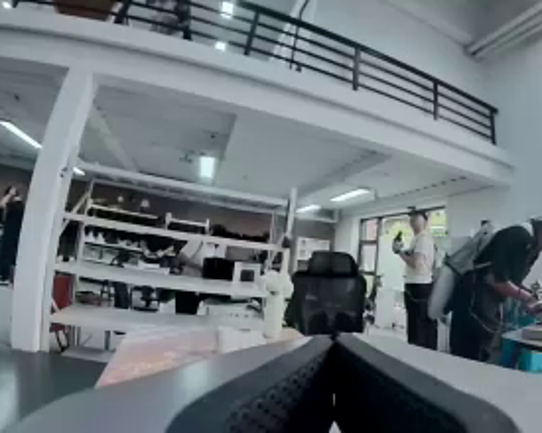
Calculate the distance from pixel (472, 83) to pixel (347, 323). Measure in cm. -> Somewhere around 431.9 centimeters.
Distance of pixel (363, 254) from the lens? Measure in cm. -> Maybe 627.2 centimeters.
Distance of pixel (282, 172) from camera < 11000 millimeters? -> Yes
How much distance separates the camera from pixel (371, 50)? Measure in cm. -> It's about 311.9 centimeters away.
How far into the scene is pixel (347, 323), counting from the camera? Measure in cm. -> It's 182.3 centimeters away.
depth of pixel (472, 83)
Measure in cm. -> Pixel (472, 83) sits about 374.0 centimeters away.
